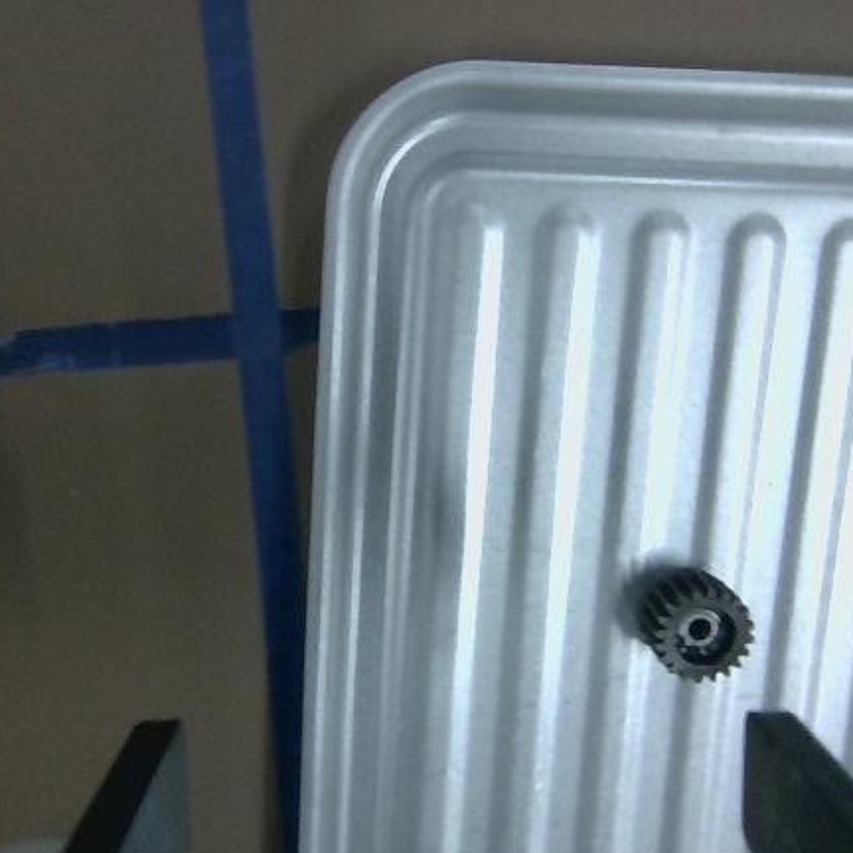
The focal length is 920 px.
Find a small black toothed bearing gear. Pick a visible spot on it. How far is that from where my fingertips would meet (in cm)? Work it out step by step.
Where the fingertips would meet: pixel (458, 737), depth ~ 16.0 cm
Small black toothed bearing gear: pixel (696, 624), depth ~ 19.8 cm
Forward = object depth - fingertip depth = 19.8 - 16.0 = 3.8 cm
Right of the fingertips ~ 5.4 cm
Down from the fingertips ~ -1.1 cm
Distance = sqrt(forward**2 + right**2 + down**2) = sqrt(3.8**2 + 5.4**2 + (-1.1)**2) = 6.7 cm
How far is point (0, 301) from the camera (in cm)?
19.7
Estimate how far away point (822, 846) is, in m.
0.118
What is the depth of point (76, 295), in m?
0.196
